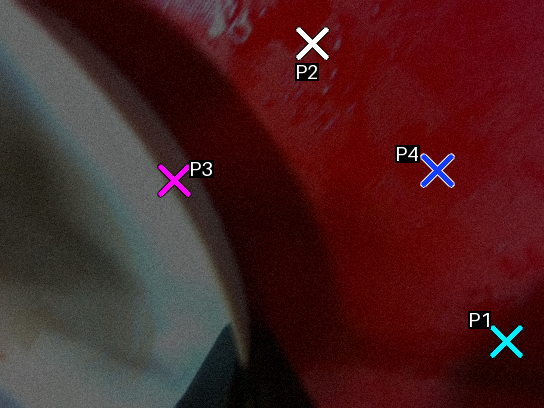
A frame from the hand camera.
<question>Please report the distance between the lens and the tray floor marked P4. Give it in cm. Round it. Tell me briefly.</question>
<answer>About 7 centimeters.</answer>
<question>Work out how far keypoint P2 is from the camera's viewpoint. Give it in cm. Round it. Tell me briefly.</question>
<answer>About 6 centimeters from the camera.</answer>
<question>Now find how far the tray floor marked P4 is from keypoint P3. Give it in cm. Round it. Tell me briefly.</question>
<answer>Around 5 centimeters, point to point.</answer>
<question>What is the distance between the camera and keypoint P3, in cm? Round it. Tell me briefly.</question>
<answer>Maybe 8 centimeters.</answer>
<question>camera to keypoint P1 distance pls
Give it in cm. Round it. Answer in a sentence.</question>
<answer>The camera is 8 centimeters from keypoint P1.</answer>
